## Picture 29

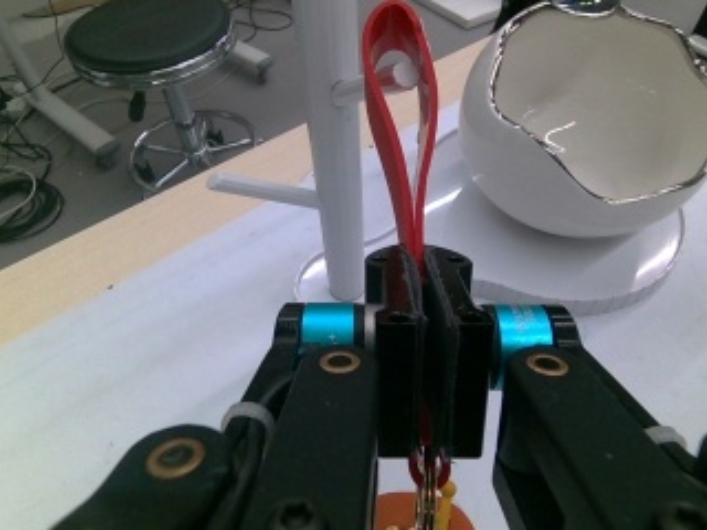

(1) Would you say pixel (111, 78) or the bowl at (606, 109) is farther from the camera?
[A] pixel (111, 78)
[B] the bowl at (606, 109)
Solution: A
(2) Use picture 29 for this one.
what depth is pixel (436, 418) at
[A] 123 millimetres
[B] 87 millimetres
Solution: B
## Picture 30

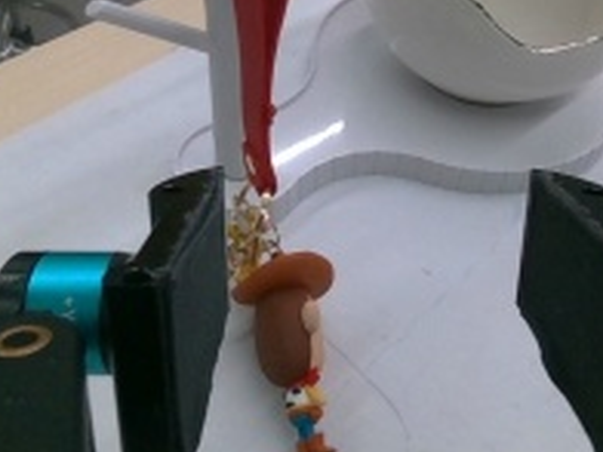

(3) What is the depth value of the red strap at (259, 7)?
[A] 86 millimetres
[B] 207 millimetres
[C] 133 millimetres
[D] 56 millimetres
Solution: B
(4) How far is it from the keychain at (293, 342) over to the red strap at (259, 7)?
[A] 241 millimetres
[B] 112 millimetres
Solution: B
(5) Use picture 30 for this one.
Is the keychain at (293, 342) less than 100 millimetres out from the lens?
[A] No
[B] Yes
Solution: A
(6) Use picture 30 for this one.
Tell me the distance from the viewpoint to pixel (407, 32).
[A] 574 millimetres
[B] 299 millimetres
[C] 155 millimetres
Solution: B
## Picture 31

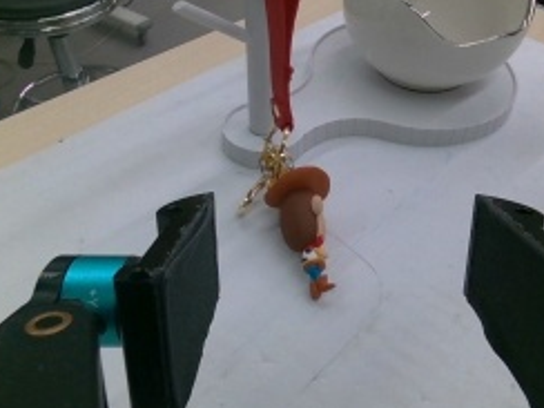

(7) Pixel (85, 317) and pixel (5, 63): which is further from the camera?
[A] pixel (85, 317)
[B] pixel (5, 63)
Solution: B
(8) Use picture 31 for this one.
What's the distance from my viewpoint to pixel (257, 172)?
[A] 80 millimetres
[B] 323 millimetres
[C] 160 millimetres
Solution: B
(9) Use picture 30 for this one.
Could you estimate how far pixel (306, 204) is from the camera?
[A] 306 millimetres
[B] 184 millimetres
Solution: A
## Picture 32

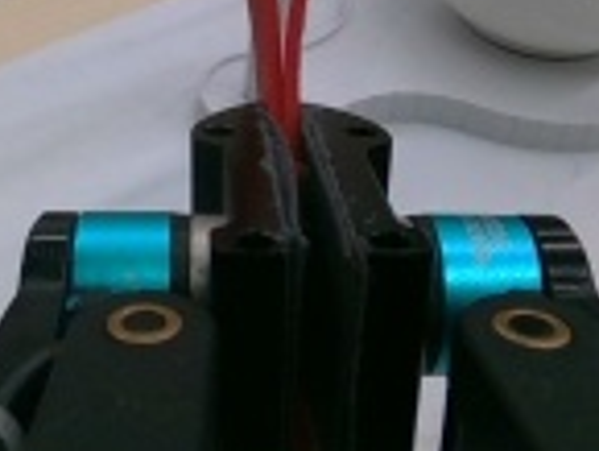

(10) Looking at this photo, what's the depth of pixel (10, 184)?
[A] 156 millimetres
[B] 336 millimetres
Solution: B
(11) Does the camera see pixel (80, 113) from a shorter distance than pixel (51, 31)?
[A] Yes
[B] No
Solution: A
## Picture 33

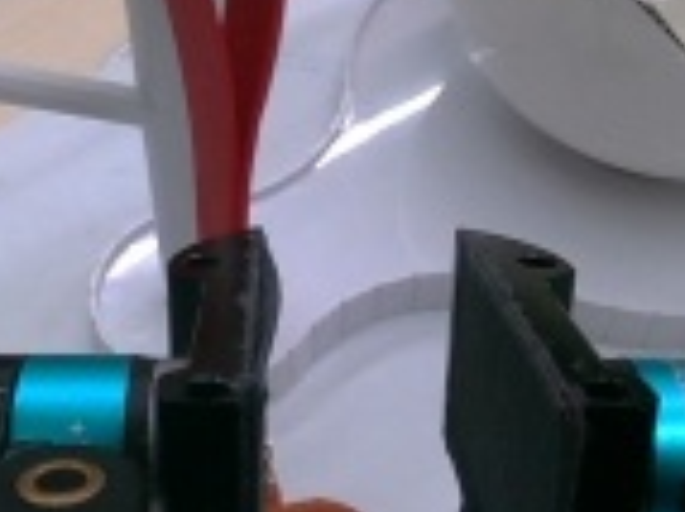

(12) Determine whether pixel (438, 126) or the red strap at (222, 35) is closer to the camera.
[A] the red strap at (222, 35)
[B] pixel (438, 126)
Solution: A
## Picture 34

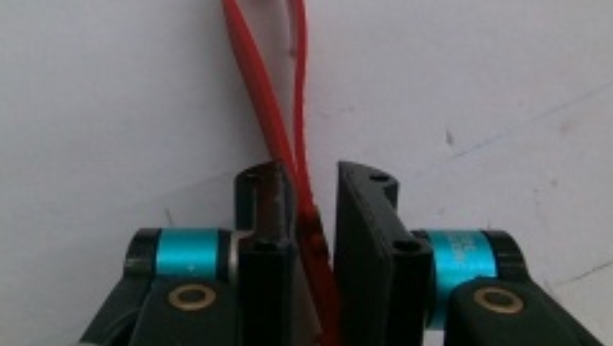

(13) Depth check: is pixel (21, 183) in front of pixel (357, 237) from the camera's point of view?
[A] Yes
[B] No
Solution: B
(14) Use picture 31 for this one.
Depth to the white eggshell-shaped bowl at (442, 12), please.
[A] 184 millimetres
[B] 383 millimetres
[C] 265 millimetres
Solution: B
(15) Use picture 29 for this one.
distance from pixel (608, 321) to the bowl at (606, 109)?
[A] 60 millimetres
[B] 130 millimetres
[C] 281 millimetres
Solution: B
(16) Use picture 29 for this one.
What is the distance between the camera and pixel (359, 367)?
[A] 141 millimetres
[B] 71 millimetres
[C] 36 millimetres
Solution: B
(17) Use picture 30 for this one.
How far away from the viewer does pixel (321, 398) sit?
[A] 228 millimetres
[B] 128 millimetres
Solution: A
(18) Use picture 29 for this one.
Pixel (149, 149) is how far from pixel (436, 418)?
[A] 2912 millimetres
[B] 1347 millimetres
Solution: B
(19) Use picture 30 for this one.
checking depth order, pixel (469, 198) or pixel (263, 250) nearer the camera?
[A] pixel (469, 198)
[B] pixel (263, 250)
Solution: B
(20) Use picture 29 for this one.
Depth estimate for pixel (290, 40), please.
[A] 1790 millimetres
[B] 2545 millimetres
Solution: A
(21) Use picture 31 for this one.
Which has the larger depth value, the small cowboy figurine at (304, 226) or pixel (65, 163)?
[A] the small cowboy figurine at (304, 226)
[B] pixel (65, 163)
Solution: B
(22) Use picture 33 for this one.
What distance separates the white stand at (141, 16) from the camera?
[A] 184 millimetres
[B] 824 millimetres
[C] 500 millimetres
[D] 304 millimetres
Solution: A
